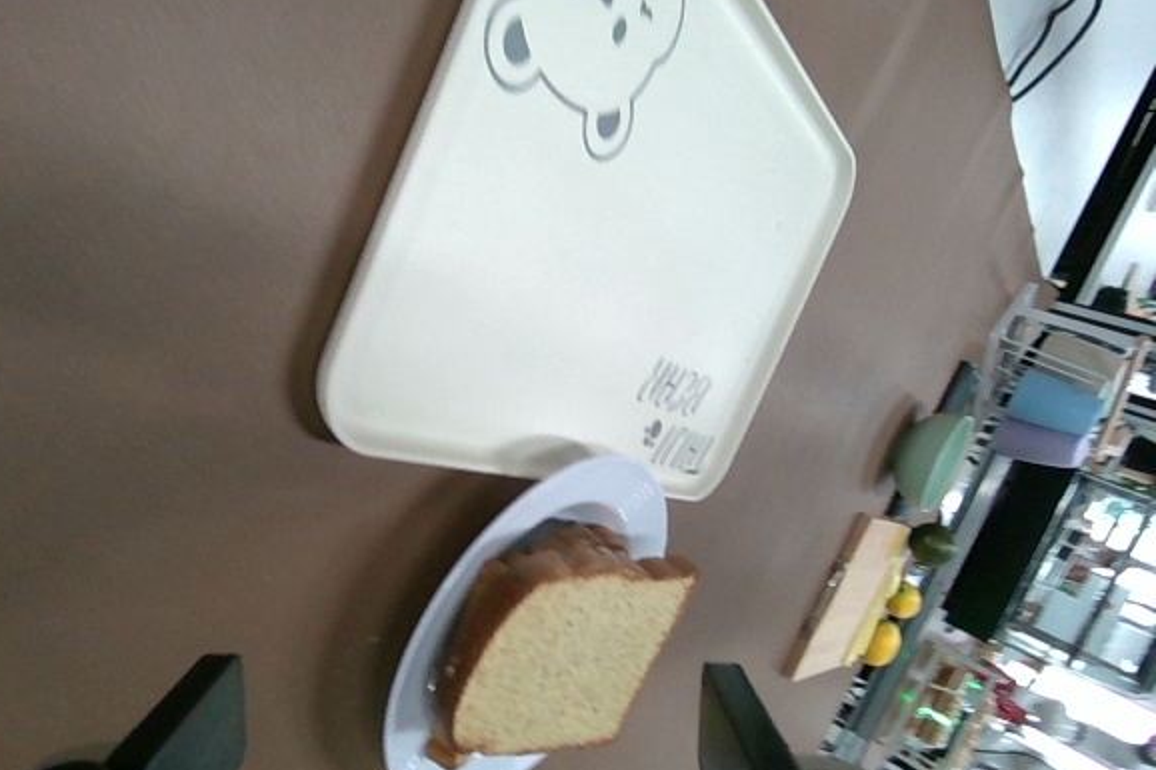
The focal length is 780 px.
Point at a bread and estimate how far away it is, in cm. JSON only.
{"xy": [567, 621], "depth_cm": 36.9}
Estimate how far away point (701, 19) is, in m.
0.38
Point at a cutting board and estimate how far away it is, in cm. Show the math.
Position in the image: (833, 639)
Opposite edges: (817, 672), (891, 520)
Size in pixels = √((891 − 817)² + (672 − 520)²) = 169 px
Real size ≈ 23.4 cm
Depth = focal length × real size / size in pixels = 780 × 23.4 / 169 = 108.0 cm
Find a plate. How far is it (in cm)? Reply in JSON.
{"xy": [611, 491], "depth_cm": 43.4}
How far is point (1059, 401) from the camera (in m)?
1.09
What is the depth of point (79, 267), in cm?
22.1
